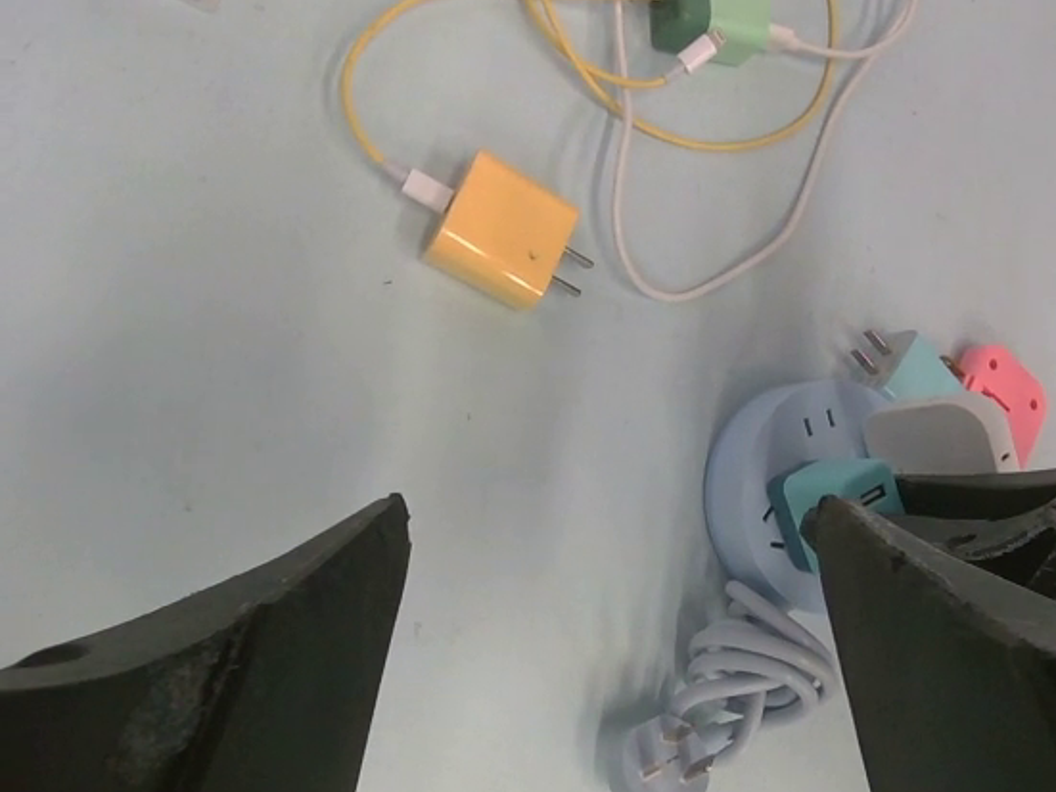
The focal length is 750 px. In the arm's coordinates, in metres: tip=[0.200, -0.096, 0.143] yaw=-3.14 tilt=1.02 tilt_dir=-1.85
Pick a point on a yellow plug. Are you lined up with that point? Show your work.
Yellow plug: pixel (505, 229)
Spot straight below the gripper: (457, 504)
Gap right in the picture ≈ 0.009 m
Gap up in the picture ≈ 0.096 m
Picture right, in the arm's axes = (cos(yaw), sin(yaw)) = (cos(-3.14), sin(-3.14)) = (-1.000, -0.002)
Picture up, in the arm's axes = (-sin(yaw), cos(yaw)) = (0.002, -1.000)
Move = gap right × picture right + gap up × picture up = 0.009 × (-1.000, -0.002) + 0.096 × (0.002, -1.000) = (-0.009, -0.096) m
New position = tip + move = (0.200, -0.096) + (-0.009, -0.096) = (0.191, -0.192) m
Length of the move = √((-0.009)² + (-0.096)²) = 0.096 m
Lined up (within 0.02 m)? 0.096 ≥ 0.02, so no
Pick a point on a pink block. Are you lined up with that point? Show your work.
Pink block: pixel (993, 374)
Spot straight below the gripper: (457, 504)
Gap right in the picture ≈ 0.268 m
Gap up in the picture ≈ 0.062 m
Picture right, in the arm's axes = (cos(yaw), sin(yaw)) = (cos(-3.14), sin(-3.14)) = (-1.000, -0.002)
Picture up, in the arm's axes = (-sin(yaw), cos(yaw)) = (0.002, -1.000)
Move = gap right × picture right + gap up × picture up = 0.268 × (-1.000, -0.002) + 0.062 × (0.002, -1.000) = (-0.268, -0.063) m
New position = tip + move = (0.200, -0.096) + (-0.268, -0.063) = (-0.068, -0.159) m
Length of the move = √((-0.268)² + (-0.063)²) = 0.275 m
Lined up (within 0.02 m)? 0.275 ≥ 0.02, so no
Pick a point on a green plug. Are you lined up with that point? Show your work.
Green plug: pixel (725, 0)
Spot straight below the gripper: (457, 504)
Gap right in the picture ≈ 0.100 m
Gap up in the picture ≈ 0.204 m
Picture right, in the arm's axes = (cos(yaw), sin(yaw)) = (cos(-3.14), sin(-3.14)) = (-1.000, -0.002)
Picture up, in the arm's axes = (-sin(yaw), cos(yaw)) = (0.002, -1.000)
Move = gap right × picture right + gap up × picture up = 0.100 × (-1.000, -0.002) + 0.204 × (0.002, -1.000) = (-0.100, -0.204) m
New position = tip + move = (0.200, -0.096) + (-0.100, -0.204) = (0.100, -0.300) m
Length of the move = √((-0.100)² + (-0.204)²) = 0.227 m
Lined up (within 0.02 m)? 0.227 ≥ 0.02, so no
